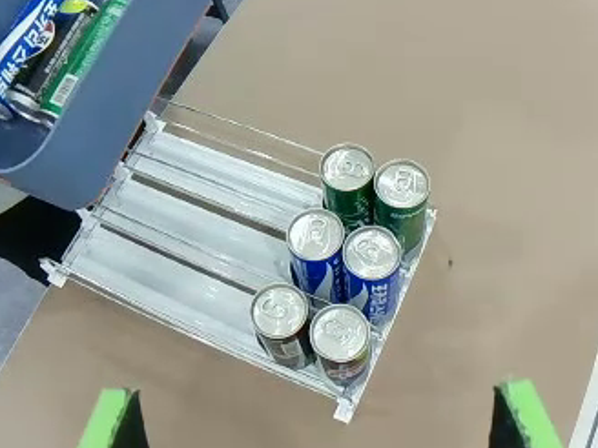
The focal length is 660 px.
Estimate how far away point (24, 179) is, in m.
0.506
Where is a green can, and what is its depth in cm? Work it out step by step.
Location: (347, 164)
Edges: (323, 188), (372, 188)
Span in the image = 372 − 323 = 49 px
Real span ≈ 4.6 cm
Depth = focal length × real span / span in the image = 660 × 4.6 / 49 = 62.0 cm
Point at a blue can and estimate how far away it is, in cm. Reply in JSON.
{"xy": [31, 33], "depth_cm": 56.7}
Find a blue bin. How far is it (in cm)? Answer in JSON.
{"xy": [64, 164], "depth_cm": 51.7}
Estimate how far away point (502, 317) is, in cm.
67.4
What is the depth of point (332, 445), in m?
0.620
